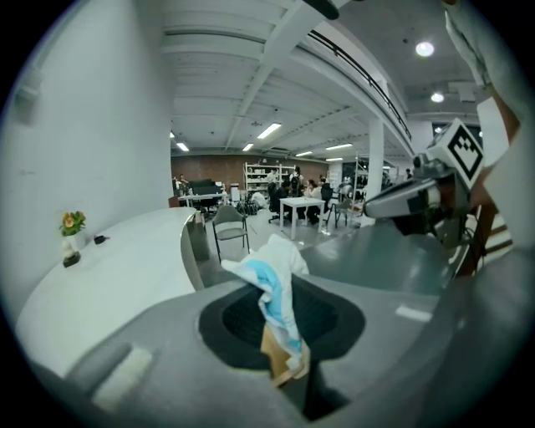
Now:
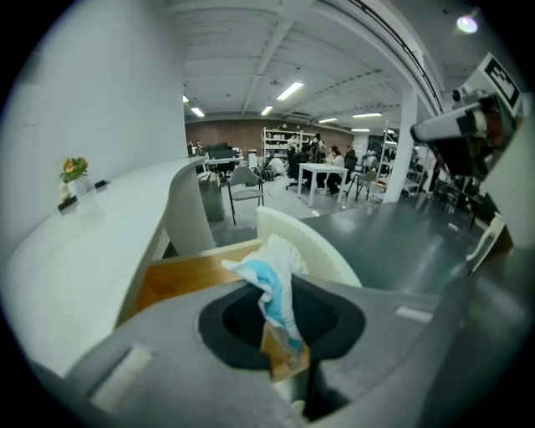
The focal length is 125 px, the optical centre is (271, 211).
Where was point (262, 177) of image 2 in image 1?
[245, 213]
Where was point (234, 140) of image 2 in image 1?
[217, 174]
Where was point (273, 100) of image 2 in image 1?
[254, 138]
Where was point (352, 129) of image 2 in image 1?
[326, 159]
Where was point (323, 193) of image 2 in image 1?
[305, 224]
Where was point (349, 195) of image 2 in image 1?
[328, 222]
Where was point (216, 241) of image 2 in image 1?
[204, 282]
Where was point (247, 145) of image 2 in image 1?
[230, 179]
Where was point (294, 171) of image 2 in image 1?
[275, 206]
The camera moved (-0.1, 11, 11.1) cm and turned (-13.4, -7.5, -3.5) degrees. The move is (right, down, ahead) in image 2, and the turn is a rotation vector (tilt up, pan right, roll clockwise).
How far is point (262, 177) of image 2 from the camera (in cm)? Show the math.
Match in image 1: (245, 213)
Lens distortion: small
Without the rotation = (245, 213) rotated by (13.4, 7.5, 3.5) degrees = (262, 182)
Parallax in y = 182 - 177 = 5 px, too small to triangulate
Estimated depth ≈ 362.1 cm
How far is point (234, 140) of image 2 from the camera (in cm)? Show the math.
Match in image 1: (217, 174)
Lens distortion: too large to triangulate
Estimated depth ≈ 510.1 cm
